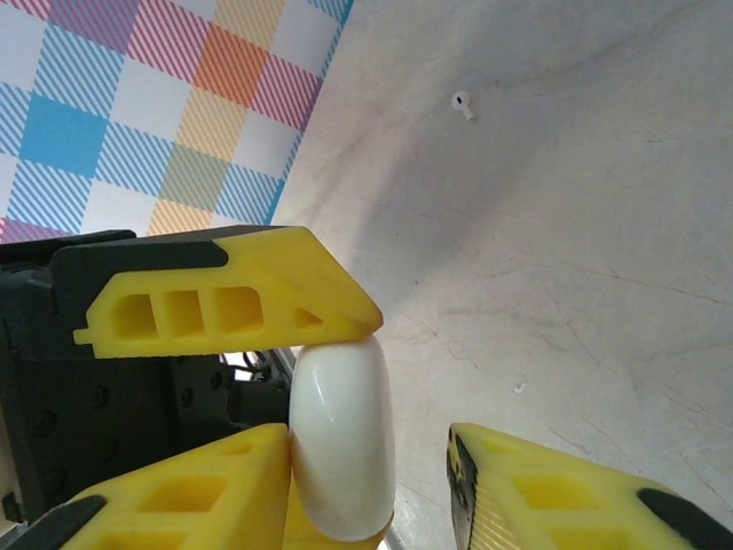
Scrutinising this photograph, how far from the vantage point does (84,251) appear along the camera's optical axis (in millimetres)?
96

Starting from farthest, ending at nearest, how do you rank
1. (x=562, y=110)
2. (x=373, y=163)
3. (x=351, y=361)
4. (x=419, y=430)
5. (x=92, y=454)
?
1. (x=373, y=163)
2. (x=419, y=430)
3. (x=562, y=110)
4. (x=92, y=454)
5. (x=351, y=361)

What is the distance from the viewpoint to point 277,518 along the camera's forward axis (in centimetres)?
8.2

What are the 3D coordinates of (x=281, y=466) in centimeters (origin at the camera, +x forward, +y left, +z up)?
(8.5, 1.5, -3.6)

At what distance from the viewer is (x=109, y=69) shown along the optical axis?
59.3 cm

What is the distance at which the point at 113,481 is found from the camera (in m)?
0.07

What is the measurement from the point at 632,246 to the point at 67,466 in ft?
0.91

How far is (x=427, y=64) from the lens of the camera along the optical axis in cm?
45.4

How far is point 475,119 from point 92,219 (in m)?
0.57

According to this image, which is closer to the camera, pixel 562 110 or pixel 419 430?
pixel 562 110

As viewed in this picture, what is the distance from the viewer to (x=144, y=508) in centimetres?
6.3

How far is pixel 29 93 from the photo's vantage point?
1.860 feet

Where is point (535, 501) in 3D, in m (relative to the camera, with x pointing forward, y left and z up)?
(0.071, -0.028, -0.036)

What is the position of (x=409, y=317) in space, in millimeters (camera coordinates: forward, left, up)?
(400, -43, -37)

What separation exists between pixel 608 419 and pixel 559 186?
150mm

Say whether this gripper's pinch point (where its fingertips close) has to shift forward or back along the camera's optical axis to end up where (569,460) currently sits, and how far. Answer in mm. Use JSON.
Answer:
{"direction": "back", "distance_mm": 21}

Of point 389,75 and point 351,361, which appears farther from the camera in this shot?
point 389,75

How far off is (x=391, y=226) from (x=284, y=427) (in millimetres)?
373

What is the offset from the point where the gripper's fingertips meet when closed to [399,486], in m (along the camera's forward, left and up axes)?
(0.273, -0.030, -0.136)

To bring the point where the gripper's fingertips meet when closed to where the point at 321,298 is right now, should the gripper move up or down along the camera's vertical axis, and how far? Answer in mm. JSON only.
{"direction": "up", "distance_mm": 30}

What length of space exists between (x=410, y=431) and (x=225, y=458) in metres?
0.32

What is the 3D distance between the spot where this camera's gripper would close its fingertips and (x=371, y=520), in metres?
0.02

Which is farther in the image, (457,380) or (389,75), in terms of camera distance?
(389,75)

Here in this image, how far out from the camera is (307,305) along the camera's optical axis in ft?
0.31

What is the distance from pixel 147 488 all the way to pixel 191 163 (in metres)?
0.69

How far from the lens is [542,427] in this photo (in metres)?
0.28

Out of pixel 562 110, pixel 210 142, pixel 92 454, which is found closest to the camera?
pixel 92 454
